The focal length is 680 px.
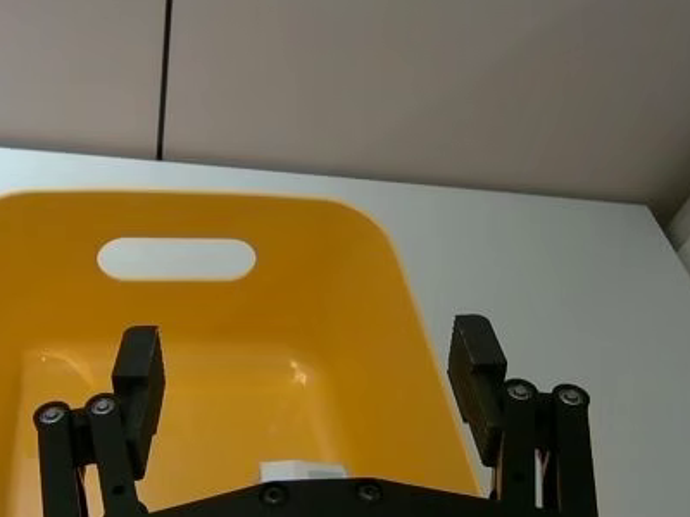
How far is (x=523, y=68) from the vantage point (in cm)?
49.7

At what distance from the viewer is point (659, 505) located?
43.9cm

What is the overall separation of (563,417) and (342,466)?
240mm

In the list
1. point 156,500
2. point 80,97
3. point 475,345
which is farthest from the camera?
point 80,97

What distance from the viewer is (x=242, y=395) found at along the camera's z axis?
39.1 cm

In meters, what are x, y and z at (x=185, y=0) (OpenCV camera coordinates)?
(-0.100, -0.161, 0.416)

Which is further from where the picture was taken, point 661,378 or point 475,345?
point 661,378

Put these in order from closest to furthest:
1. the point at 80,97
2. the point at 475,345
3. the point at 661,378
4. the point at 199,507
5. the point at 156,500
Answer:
1. the point at 199,507
2. the point at 475,345
3. the point at 156,500
4. the point at 80,97
5. the point at 661,378

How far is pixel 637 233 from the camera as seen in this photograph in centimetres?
63.1

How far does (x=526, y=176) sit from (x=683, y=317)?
6.73 inches

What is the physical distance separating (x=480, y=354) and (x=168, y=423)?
247mm

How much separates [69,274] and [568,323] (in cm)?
36.3

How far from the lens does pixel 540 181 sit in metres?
0.607

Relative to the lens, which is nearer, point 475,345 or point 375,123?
point 475,345

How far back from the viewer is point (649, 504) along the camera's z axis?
0.436m

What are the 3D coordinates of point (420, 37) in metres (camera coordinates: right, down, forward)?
(0.050, -0.149, 0.462)

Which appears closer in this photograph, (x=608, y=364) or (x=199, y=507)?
(x=199, y=507)

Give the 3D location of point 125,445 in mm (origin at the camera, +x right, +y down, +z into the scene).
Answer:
(-47, 40, 141)

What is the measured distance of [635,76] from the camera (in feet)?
1.715

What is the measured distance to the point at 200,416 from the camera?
1.228 feet

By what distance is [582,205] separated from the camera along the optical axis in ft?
2.074

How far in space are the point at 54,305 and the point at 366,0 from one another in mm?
268

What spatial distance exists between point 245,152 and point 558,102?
0.241m
